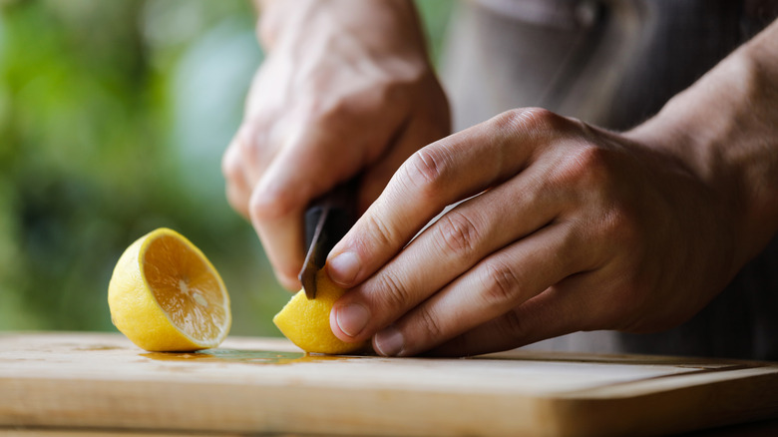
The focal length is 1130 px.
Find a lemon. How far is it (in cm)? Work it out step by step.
Location: (169, 295)
Edge pixels: (125, 250), (216, 345)
Size in pixels = √((216 − 125)² + (345 − 250)²) = 132 px
Actual size ≈ 5.3 cm
Depth = focal length × actual size ÷ size in pixels = 1130 × 5.3 ÷ 132 = 45.4 cm
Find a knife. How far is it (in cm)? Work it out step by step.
Location: (326, 229)
Edge pixels: (305, 295), (353, 179)
Size in pixels = √((353 − 305)² + (295 − 179)²) = 126 px
Actual size ≈ 5.3 cm
Depth = focal length × actual size ÷ size in pixels = 1130 × 5.3 ÷ 126 = 47.5 cm
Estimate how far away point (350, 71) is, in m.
0.55
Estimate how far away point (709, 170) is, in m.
0.44
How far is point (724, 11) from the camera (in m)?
0.53
